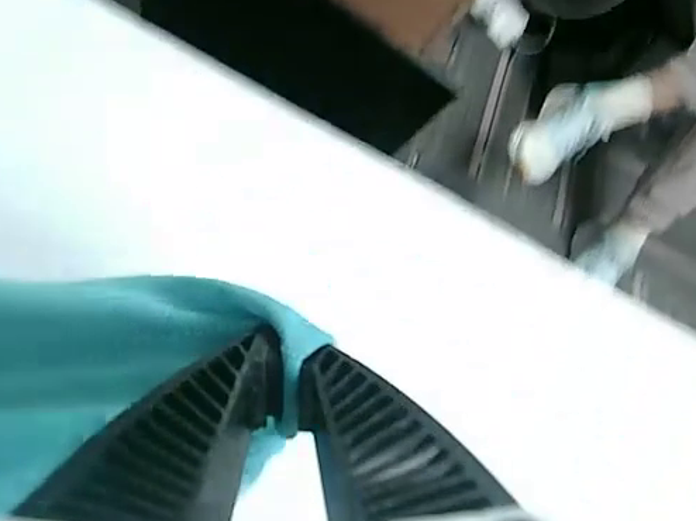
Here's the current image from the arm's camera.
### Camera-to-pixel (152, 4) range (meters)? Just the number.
1.073

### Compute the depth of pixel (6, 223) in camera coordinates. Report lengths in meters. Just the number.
0.300

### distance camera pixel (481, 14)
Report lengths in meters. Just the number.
1.716

